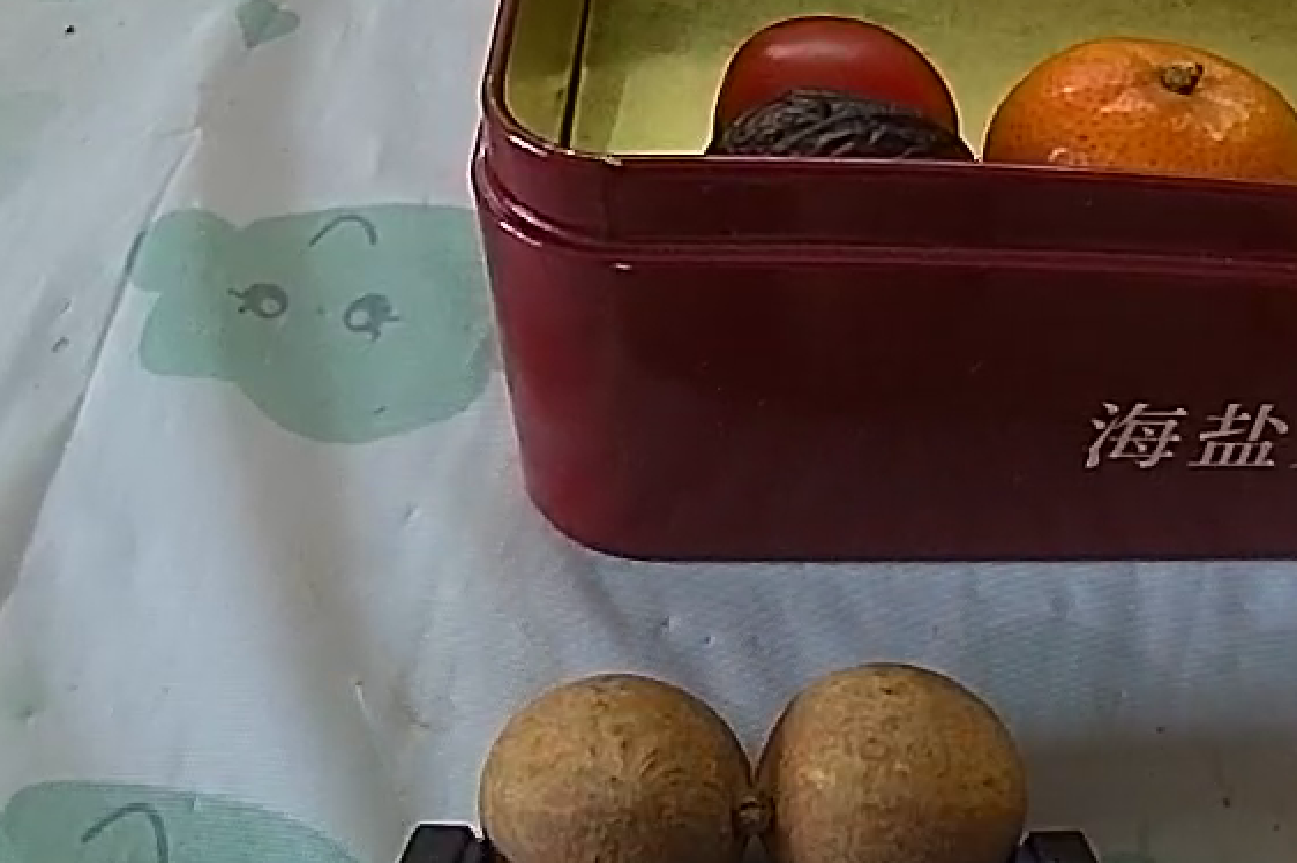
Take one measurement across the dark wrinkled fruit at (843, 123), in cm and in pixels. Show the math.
Real size: about 2.3 cm
Edges: (733, 120), (948, 127)
Apparent size = sqrt((948 - 733)^2 + (127 - 120)^2) = 215 px
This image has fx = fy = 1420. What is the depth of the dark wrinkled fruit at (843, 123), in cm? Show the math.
Depth = focal length * real size / apparent size = 1420 * 2.3 / 215 = 15.2 cm
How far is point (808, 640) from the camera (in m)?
0.15
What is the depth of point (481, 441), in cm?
16.5
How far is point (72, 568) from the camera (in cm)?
15.2
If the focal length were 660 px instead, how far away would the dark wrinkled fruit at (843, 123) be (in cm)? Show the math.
Depth = focal length * real size / apparent size = 660 * 2.3 / 215 = 7.1 cm
